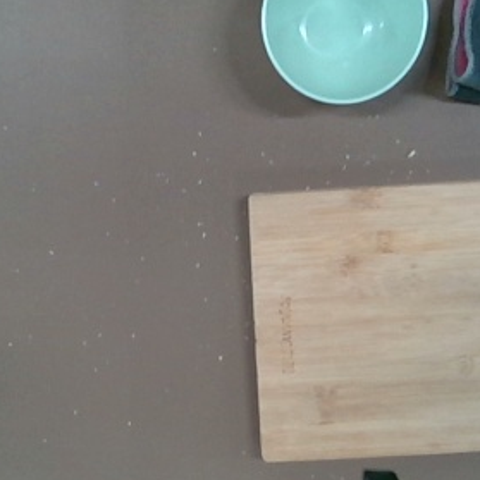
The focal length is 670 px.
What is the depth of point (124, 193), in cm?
56.0
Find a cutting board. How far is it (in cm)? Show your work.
Location: (444, 319)
Edge pixels: (448, 182), (462, 450)
Apparent size = sqrt((462 - 448)^2 + (450 - 182)^2) = 268 px
Real size ≈ 23.7 cm
Distance from the camera = focal length * real size / apparent size = 670 * 23.7 / 268 = 59.2 cm
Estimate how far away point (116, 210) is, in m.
0.563
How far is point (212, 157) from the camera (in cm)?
55.3
